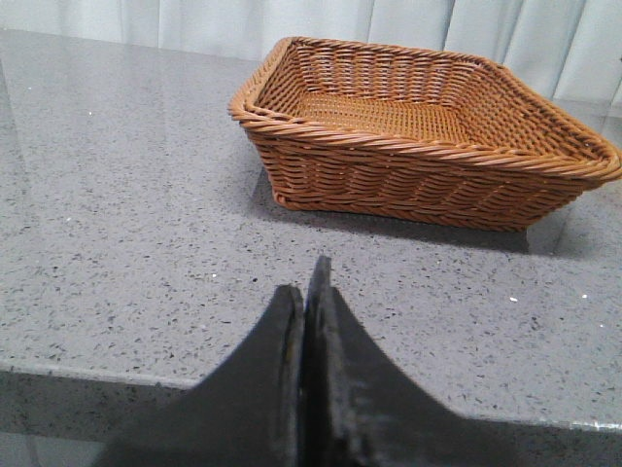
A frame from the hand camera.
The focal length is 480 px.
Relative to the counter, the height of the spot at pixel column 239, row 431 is 0.100 metres.
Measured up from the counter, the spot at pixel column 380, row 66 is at 0.046 metres.
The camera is 0.149 metres above the counter.
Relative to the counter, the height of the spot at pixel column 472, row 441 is 0.102 metres.
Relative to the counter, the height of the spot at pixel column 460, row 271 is 0.000 metres.
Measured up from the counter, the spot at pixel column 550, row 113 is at 0.063 metres.
